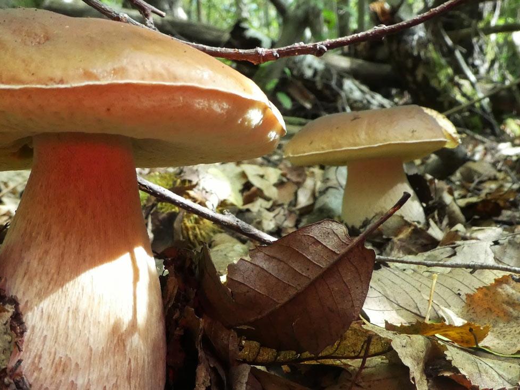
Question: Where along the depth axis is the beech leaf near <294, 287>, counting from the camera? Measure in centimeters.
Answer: That's 17.1 cm.

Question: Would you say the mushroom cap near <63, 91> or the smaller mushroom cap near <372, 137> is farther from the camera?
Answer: The smaller mushroom cap.

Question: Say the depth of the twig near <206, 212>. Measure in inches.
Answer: Around 8.5 in.

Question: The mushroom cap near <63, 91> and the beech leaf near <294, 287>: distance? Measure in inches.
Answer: Looks like 3.2 in.

